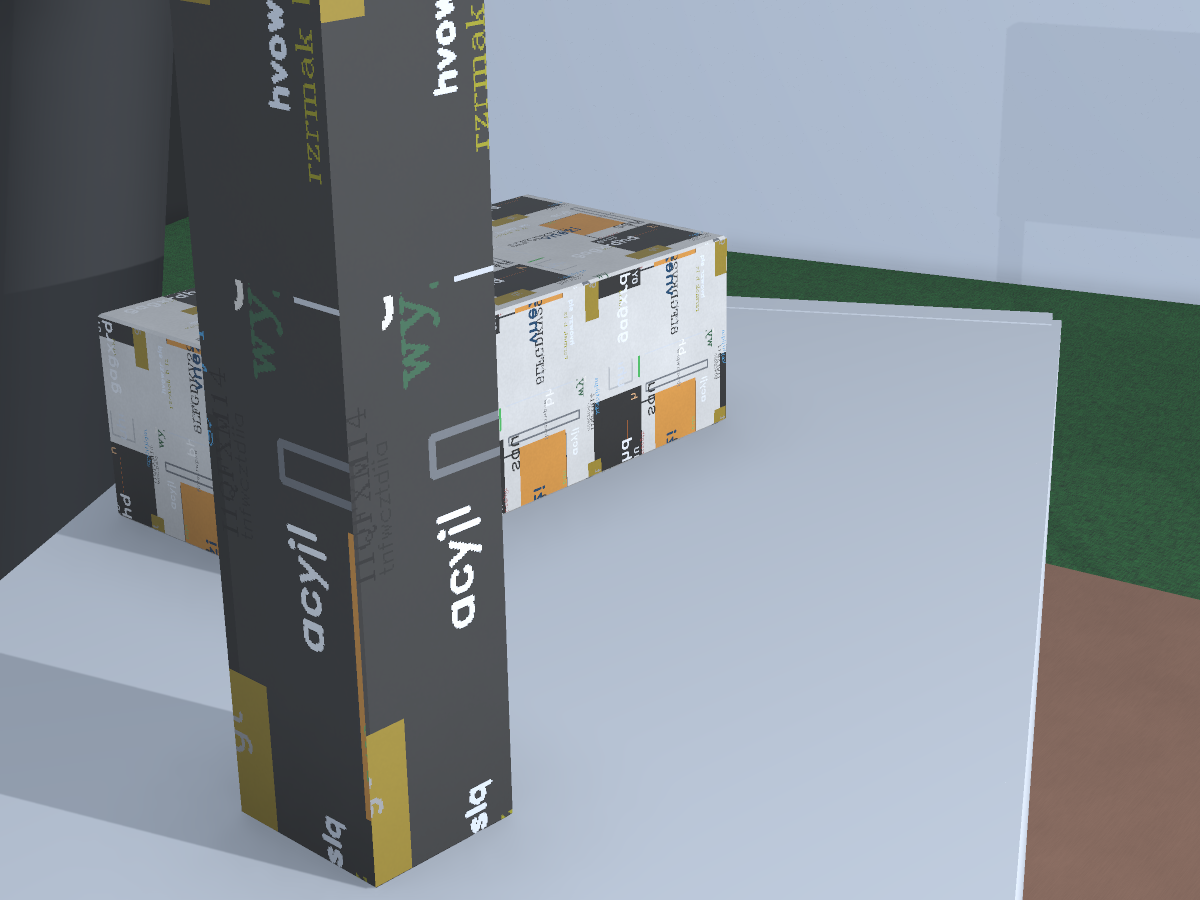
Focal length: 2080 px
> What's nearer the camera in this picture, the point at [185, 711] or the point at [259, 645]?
The point at [259, 645]
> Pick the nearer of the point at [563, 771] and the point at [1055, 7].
The point at [563, 771]
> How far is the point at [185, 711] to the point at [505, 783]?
9.4 cm
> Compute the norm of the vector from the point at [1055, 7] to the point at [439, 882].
381.6 cm
